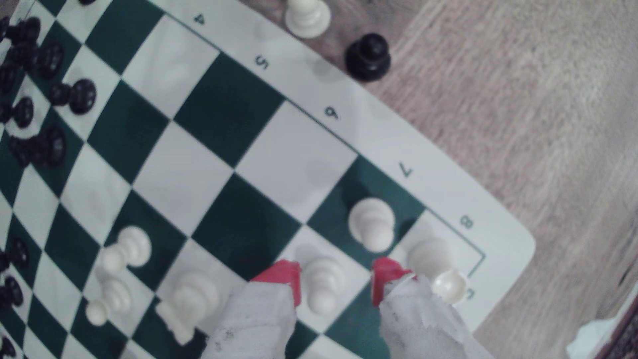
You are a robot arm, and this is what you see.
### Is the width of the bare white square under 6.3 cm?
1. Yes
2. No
1

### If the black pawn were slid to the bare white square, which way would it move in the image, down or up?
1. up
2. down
2

